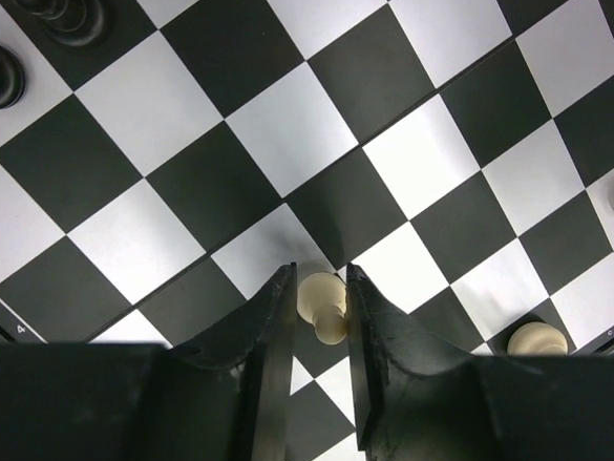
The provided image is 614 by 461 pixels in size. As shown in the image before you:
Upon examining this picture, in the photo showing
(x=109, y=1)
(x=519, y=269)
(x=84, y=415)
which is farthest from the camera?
(x=519, y=269)

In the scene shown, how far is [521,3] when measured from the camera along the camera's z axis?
14.7cm

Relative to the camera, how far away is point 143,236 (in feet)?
0.502

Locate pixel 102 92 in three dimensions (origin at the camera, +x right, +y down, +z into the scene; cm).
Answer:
(-6.9, -4.7, 13.8)

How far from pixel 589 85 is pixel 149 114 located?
0.555ft

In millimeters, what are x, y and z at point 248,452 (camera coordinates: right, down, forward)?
(-9, 33, 61)

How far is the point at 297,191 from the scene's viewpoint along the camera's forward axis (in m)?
0.155

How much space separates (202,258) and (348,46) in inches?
3.74

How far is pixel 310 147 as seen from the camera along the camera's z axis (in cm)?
15.2

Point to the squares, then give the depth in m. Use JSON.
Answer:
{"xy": [292, 127], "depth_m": 0.149}

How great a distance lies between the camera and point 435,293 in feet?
0.571

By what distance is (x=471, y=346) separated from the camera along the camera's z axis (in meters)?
0.184

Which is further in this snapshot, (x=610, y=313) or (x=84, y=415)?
(x=610, y=313)

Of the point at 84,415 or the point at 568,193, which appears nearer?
the point at 84,415

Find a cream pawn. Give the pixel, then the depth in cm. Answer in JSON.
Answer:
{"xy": [323, 304], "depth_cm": 14.9}

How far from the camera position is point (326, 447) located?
0.189m

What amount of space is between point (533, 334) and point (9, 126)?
0.218 meters

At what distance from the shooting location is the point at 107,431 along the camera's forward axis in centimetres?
3.1

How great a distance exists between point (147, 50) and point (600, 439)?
151 mm
